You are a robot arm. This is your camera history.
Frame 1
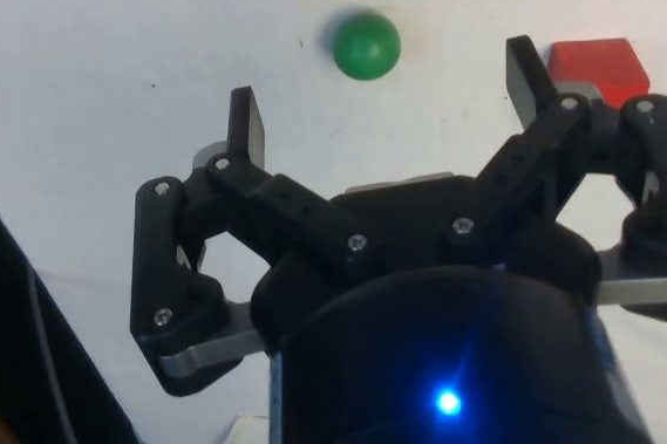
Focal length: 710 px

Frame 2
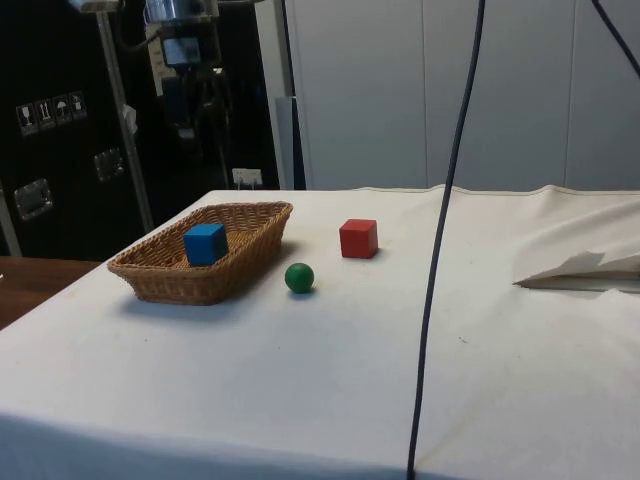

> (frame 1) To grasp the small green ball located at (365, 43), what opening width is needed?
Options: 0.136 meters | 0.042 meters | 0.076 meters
0.042 meters
